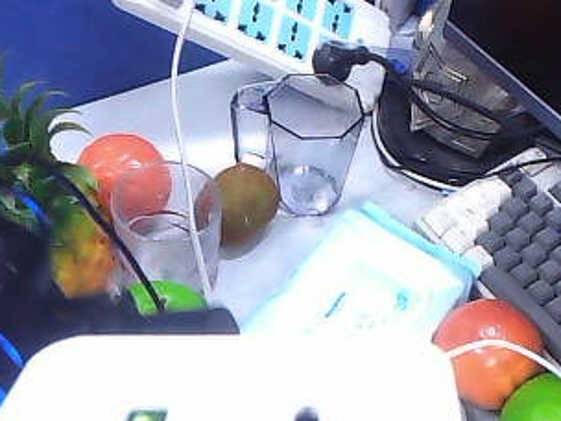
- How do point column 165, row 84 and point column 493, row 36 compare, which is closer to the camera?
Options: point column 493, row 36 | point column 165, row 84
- point column 493, row 36
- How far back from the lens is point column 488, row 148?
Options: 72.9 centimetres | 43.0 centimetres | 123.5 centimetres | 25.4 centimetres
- 72.9 centimetres
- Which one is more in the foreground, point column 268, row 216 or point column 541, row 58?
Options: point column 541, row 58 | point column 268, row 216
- point column 541, row 58
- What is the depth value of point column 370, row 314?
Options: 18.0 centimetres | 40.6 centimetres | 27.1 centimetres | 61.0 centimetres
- 61.0 centimetres
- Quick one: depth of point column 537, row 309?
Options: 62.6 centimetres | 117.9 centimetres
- 62.6 centimetres
